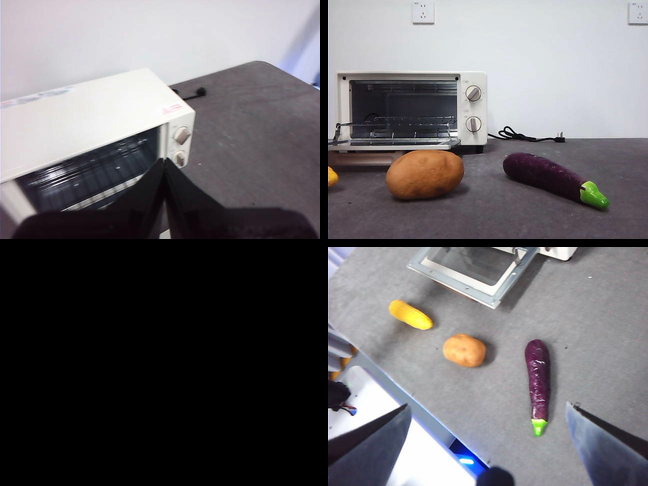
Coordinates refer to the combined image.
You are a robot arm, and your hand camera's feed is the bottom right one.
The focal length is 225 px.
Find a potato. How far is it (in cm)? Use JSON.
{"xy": [464, 350], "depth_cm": 42.7}
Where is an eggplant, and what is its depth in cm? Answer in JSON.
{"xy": [538, 383], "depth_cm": 38.2}
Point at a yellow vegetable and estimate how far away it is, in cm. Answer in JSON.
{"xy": [411, 315], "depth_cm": 52.1}
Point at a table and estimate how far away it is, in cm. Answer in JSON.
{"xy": [608, 336], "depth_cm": 40.5}
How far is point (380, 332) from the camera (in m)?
0.585
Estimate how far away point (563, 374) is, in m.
0.409
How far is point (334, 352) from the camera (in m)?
1.559
